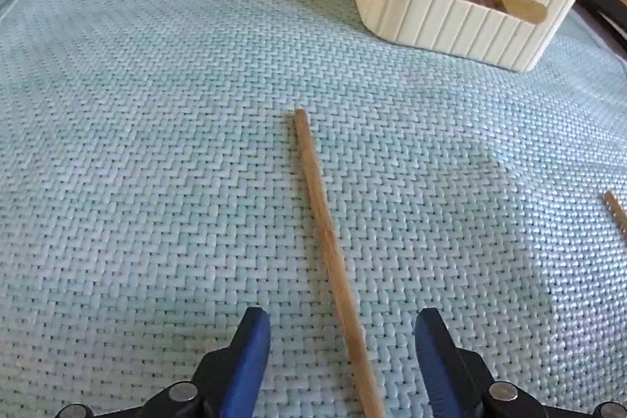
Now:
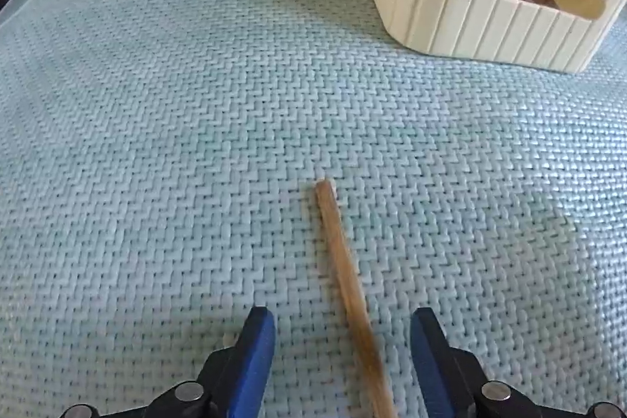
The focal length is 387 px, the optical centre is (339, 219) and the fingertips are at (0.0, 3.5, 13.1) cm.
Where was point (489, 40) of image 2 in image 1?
[445, 35]
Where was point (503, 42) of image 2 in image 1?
[457, 37]
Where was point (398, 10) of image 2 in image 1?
[373, 7]
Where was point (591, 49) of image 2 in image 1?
[536, 50]
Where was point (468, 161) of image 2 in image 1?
[417, 114]
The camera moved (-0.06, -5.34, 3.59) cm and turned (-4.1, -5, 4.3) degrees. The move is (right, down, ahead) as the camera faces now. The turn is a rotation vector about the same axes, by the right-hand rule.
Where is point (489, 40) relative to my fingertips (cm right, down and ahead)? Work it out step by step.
In image 1: (445, 35)
Lens distortion: too large to triangulate
Depth by eye ≈ 20.3 cm
Right of the camera ≈ 9.0 cm
Down from the camera ≈ -10.8 cm
From the fingertips = (right, down, depth) − fingertips = (9.0, -10.8, 20.3) − (0.0, 3.5, 13.1) = (9.0, -14.3, 7.2) cm
Is that point where the fingertips would close? no
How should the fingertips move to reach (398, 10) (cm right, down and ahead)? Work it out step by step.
In image 1: (373, 7)
Lens distortion: too large to triangulate
Depth by eye ≈ 20.0 cm
Right of the camera ≈ 3.4 cm
Down from the camera ≈ -12.1 cm
From the fingertips = (right, down, depth) − fingertips = (3.4, -12.1, 20.0) − (0.0, 3.5, 13.1) = (3.4, -15.6, 6.9) cm
Is that point where the fingertips would close? no
